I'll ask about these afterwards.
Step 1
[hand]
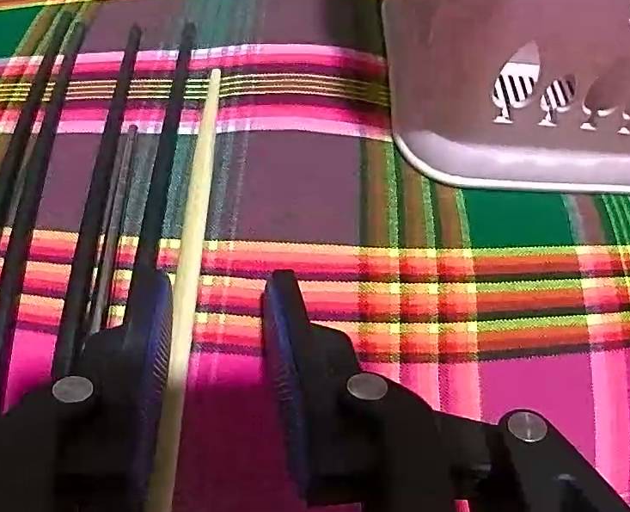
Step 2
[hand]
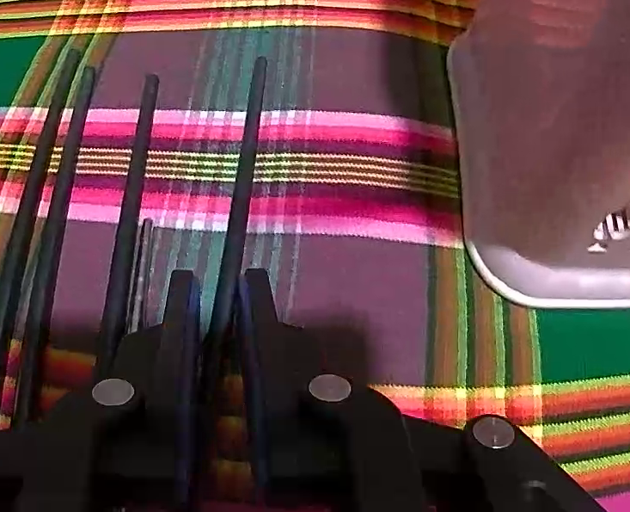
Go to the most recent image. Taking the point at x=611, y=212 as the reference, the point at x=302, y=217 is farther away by 39 mm.
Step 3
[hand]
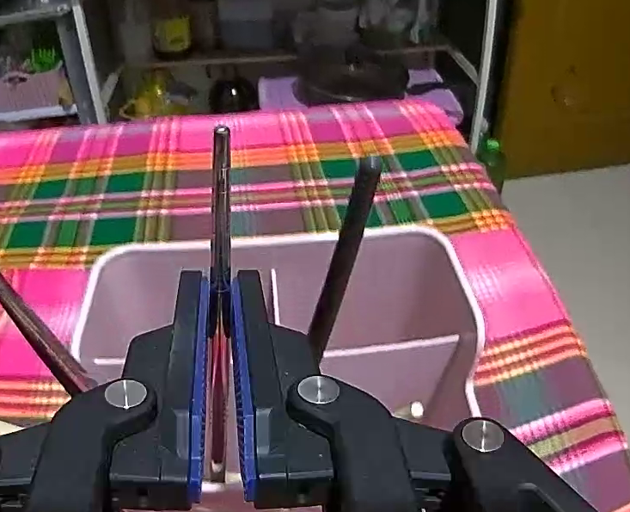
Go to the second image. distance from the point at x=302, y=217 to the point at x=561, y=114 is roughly 71 mm
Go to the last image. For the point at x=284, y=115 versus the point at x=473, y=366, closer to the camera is the point at x=473, y=366.
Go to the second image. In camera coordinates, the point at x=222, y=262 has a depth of 134 mm.
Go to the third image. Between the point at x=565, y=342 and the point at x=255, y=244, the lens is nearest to the point at x=255, y=244.
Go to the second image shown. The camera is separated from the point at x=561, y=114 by 94 mm.
